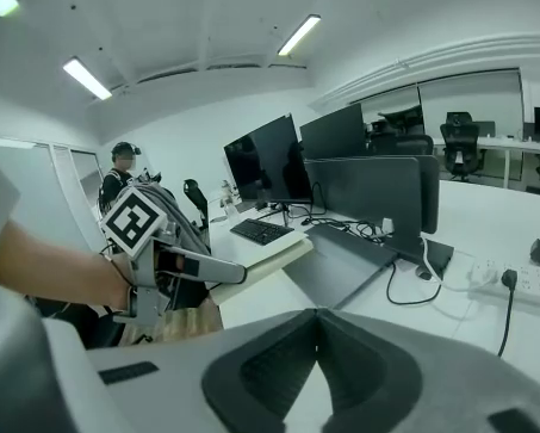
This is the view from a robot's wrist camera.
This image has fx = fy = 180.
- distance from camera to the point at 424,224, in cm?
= 39.6
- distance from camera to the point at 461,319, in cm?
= 18.4
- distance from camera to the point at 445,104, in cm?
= 187.3
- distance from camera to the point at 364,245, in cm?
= 48.4
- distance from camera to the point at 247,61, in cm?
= 383.1
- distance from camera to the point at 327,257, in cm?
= 50.9
